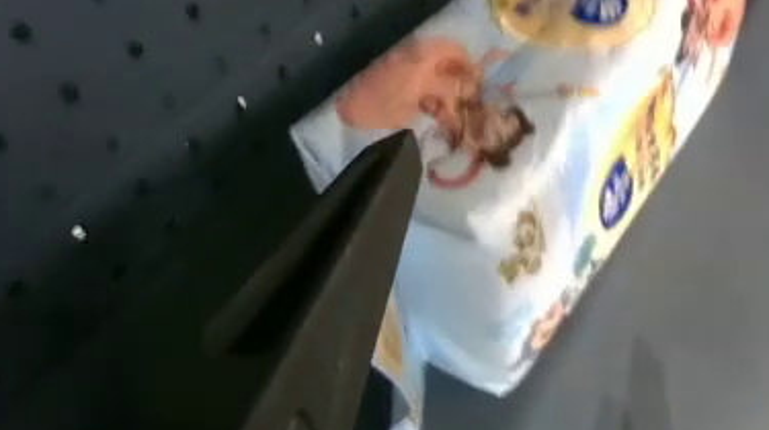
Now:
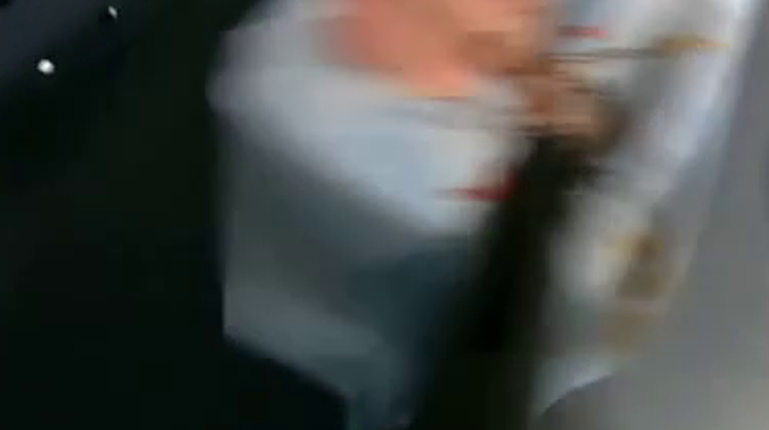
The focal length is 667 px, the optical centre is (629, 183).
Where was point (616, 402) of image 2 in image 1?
[618, 354]
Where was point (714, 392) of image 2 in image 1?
[689, 358]
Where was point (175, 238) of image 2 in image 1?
hidden
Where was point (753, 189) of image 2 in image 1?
[753, 220]
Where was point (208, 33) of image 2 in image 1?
hidden
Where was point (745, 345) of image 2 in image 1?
[719, 330]
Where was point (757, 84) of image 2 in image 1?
out of view
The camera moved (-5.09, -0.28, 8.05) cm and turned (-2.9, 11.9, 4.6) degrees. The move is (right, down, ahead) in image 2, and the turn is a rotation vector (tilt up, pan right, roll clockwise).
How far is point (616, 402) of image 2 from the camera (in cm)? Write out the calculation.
Same point in image 1: (618, 354)
Lens distortion: small
Without the rotation = (618, 354) rotated by (2.9, -11.9, -4.6) degrees = (491, 328)
Shift in x = 491 - 616 = -125 px
Pixels from centre = 491 - 629 = -138 px
Depth = (focal length * move right - pixels from centre * move ahead) / shift = (667 * (-5.09) - (-138) * 8.05) / (-125) = (-3395.03 - (-1110.9)) / (-125) = -2284.13 / (-125) = 18.3 cm
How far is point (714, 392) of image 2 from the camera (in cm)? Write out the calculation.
Same point in image 1: (689, 358)
Lens distortion: small
Without the rotation = (689, 358) rotated by (2.9, -11.9, -4.6) degrees = (563, 323)
Shift in x = 563 - 714 = -151 px
Pixels from centre = 563 - 629 = -66 px
Depth = (focal length * move right - pixels from centre * move ahead) / shift = (667 * (-5.09) - (-66) * 8.05) / (-151) = (-3395.03 - (-531.3)) / (-151) = -2863.73 / (-151) = 19.0 cm
